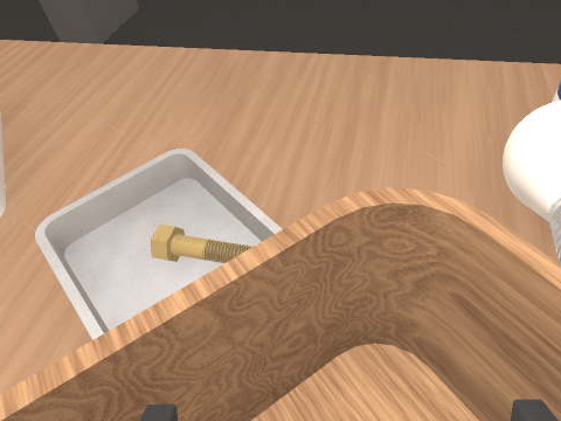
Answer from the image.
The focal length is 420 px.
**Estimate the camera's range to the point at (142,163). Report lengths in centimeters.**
Approx. 25.9 cm.

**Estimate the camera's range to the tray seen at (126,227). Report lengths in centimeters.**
Approx. 22.1 cm.

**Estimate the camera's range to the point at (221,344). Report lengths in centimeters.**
Approx. 10.7 cm.

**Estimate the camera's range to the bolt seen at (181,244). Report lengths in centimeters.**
Approx. 19.3 cm.

